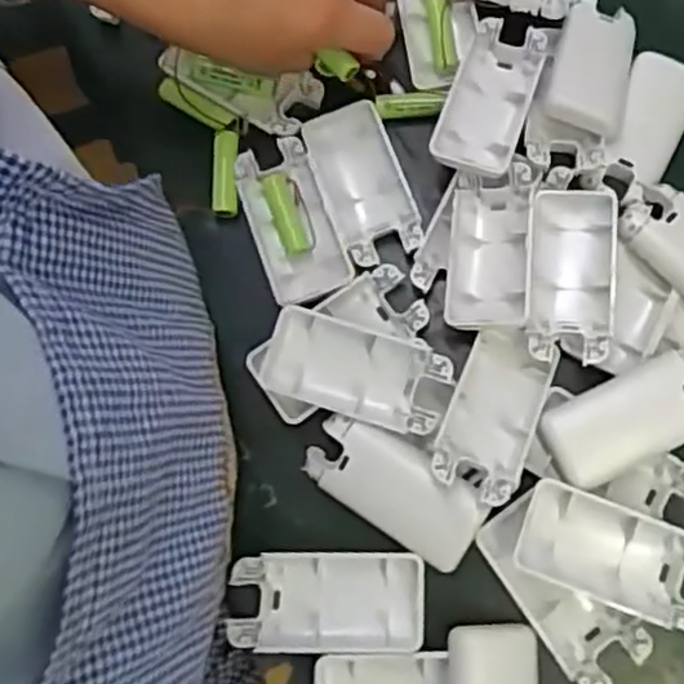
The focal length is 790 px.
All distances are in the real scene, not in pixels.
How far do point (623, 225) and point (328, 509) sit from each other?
0.719 ft

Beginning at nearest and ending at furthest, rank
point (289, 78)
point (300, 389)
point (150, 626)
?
point (150, 626), point (300, 389), point (289, 78)

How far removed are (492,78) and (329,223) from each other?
12.7 centimetres

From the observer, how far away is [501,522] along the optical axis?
15.93 inches

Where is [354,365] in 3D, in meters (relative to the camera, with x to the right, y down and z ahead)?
(0.008, 0.012, 0.419)

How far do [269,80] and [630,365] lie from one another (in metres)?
0.264

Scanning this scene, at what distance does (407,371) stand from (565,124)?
168mm

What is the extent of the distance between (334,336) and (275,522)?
0.101m

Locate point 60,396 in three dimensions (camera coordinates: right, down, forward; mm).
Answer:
(-87, 16, 265)

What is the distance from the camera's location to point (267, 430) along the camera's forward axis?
0.442m

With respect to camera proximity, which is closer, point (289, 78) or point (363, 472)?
point (363, 472)

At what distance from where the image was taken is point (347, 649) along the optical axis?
1.319 ft

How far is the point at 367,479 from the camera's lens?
16.16 inches

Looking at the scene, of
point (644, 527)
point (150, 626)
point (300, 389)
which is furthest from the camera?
point (300, 389)

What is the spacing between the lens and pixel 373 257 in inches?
17.24

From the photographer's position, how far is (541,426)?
1.321 feet

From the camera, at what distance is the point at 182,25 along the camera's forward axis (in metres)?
0.393

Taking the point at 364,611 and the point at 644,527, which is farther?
the point at 364,611

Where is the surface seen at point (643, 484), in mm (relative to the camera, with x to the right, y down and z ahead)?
(160, 75, 407)

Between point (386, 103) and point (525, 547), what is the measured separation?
10.05 inches

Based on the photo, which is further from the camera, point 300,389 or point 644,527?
point 300,389

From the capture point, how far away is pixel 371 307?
17.34 inches

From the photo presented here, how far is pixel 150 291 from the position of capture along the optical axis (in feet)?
1.141
